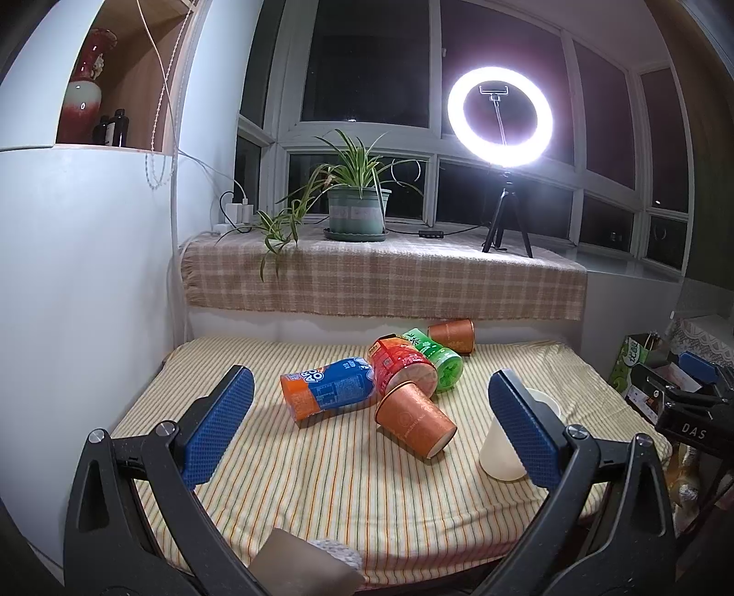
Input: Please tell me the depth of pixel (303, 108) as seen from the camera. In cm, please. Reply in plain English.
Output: The depth of pixel (303, 108) is 108.7 centimeters.
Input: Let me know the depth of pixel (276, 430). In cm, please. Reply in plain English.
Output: The depth of pixel (276, 430) is 32.6 centimeters.
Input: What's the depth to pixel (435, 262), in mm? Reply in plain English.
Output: The range from the camera to pixel (435, 262) is 530 millimeters.
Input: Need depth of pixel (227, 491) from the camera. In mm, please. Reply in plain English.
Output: From the viewpoint of this photo, pixel (227, 491) is 220 millimeters away.
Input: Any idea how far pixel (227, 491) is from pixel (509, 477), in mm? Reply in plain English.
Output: The distance from pixel (227, 491) to pixel (509, 477) is 315 millimeters.
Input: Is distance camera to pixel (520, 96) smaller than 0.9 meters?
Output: yes
